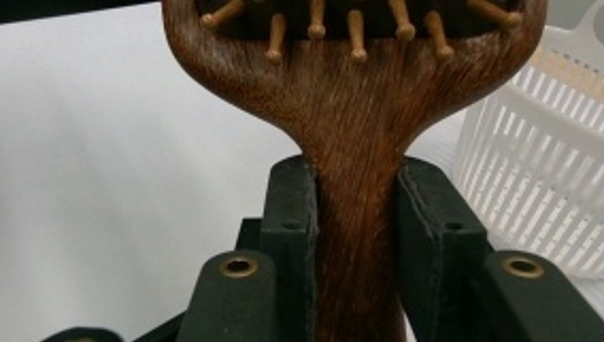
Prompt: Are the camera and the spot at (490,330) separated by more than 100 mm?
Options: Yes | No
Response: No

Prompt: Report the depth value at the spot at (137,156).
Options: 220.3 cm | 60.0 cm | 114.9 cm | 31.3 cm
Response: 31.3 cm

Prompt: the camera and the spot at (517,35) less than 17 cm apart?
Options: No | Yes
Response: Yes

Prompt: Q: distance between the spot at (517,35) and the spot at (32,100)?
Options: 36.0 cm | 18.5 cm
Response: 36.0 cm

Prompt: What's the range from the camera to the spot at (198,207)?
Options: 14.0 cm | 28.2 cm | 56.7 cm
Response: 28.2 cm

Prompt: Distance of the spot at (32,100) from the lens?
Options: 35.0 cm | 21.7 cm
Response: 35.0 cm

